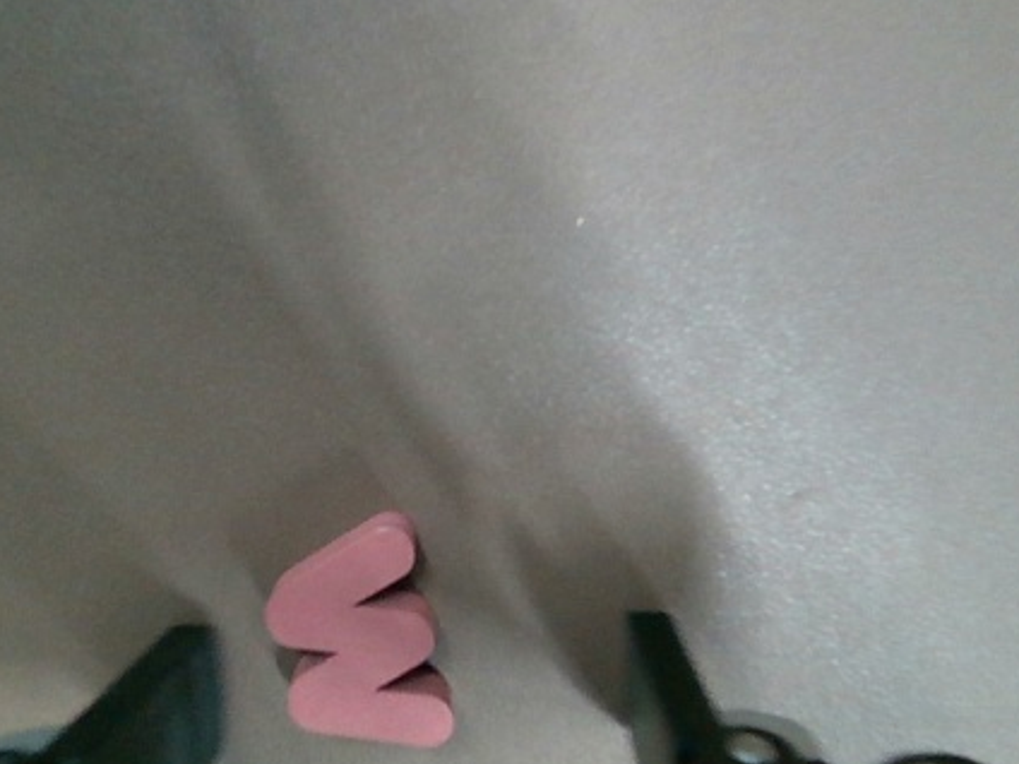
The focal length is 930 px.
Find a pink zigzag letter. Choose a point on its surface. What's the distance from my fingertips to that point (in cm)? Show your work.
Where the fingertips would meet: pixel (420, 642), depth ~ 16.4 cm
Pink zigzag letter: pixel (366, 685), depth ~ 14.0 cm
Forward = object depth - fingertip depth = 14.0 - 16.4 = -2.4 cm
Right of the fingertips ~ -0.7 cm
Down from the fingertips ~ -0.2 cm
Distance = sqrt(forward**2 + right**2 + down**2) = sqrt((-2.4)**2 + (-0.7)**2 + (-0.2)**2) = 2.5 cm
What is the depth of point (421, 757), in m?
0.150
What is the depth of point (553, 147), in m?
0.138
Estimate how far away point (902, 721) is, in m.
0.152
